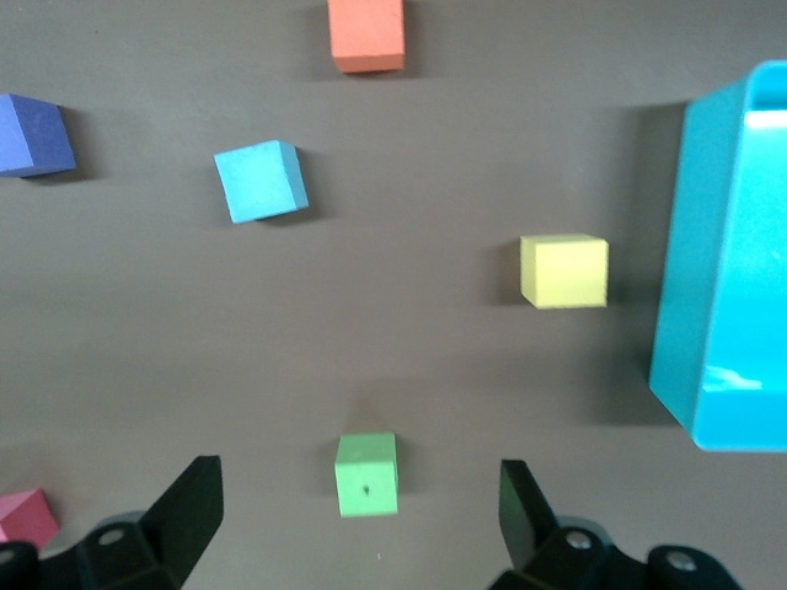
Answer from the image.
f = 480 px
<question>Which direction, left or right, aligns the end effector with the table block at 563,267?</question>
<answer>right</answer>
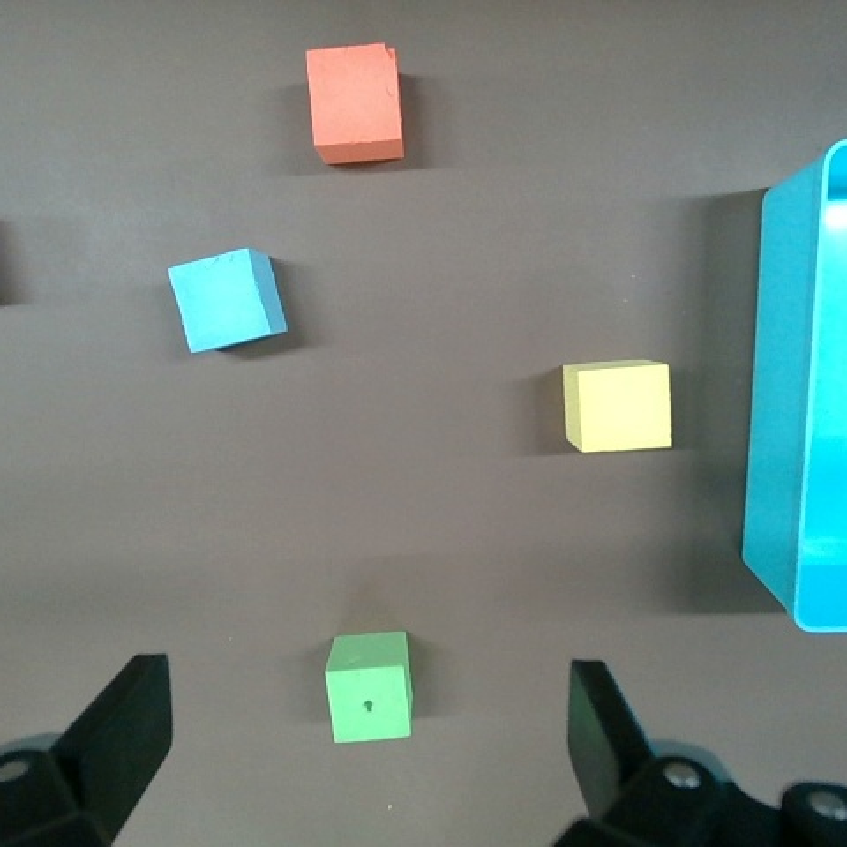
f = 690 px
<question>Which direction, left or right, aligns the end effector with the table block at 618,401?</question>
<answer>right</answer>
